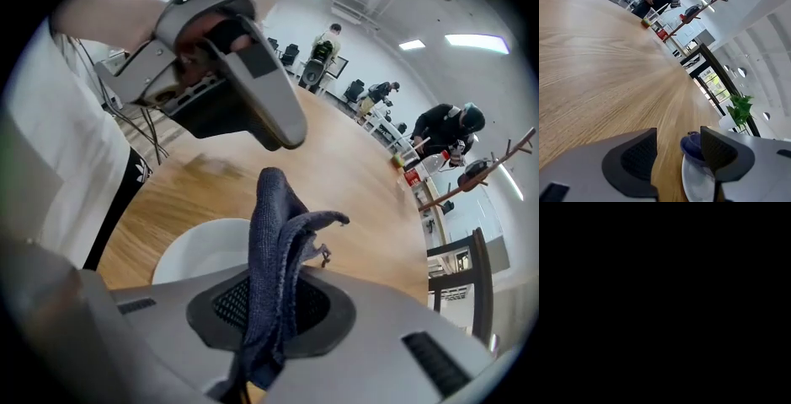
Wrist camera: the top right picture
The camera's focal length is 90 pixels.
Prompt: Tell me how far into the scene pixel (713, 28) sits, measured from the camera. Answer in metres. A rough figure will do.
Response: about 3.40 metres

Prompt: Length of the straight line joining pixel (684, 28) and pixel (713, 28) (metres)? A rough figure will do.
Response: about 1.58 metres

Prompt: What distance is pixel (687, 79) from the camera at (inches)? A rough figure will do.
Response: about 22 inches

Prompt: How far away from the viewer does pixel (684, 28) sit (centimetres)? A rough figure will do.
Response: about 399 centimetres

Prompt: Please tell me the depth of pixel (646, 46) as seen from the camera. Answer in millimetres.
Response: about 336 millimetres

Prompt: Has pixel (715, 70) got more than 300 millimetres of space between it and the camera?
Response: yes

